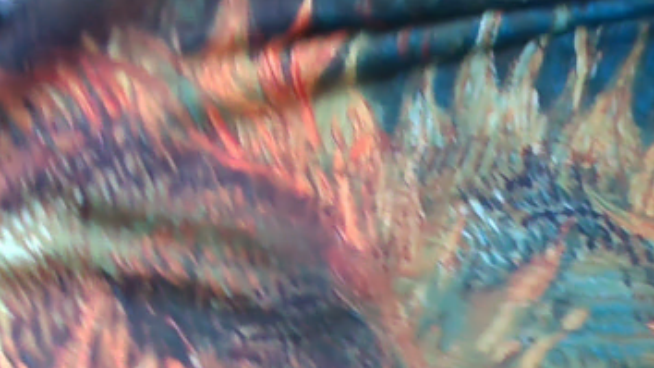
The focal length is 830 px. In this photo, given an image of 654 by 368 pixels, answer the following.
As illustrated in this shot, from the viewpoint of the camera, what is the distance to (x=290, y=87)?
0.477 metres

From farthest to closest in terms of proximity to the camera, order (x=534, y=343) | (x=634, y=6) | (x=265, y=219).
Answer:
(x=265, y=219)
(x=534, y=343)
(x=634, y=6)

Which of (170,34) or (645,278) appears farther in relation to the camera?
(170,34)

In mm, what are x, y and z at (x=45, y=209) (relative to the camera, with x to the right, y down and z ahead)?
(-161, 15, 506)

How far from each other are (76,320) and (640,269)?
327mm

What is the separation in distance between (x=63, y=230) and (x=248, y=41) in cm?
15.1

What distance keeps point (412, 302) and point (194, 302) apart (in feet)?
0.414

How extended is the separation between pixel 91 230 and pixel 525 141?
0.834 ft

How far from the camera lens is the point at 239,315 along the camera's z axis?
48.9 cm

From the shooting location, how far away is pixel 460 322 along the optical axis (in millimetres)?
470

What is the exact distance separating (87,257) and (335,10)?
20.2cm

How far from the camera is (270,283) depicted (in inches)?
18.97

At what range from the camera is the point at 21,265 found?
0.507m

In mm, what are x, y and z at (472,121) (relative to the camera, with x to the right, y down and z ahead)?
(83, -36, 473)

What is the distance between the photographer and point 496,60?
47.3 cm

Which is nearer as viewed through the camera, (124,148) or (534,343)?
(534,343)

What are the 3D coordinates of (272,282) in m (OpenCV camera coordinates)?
(-0.031, 0.056, 0.482)

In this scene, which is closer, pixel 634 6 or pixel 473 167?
pixel 634 6

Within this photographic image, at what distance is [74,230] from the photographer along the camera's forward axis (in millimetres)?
500

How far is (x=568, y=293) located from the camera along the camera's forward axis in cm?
45.9

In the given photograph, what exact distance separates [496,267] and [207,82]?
194 millimetres

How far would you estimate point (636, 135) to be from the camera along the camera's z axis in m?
0.457

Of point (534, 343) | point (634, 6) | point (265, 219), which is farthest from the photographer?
point (265, 219)
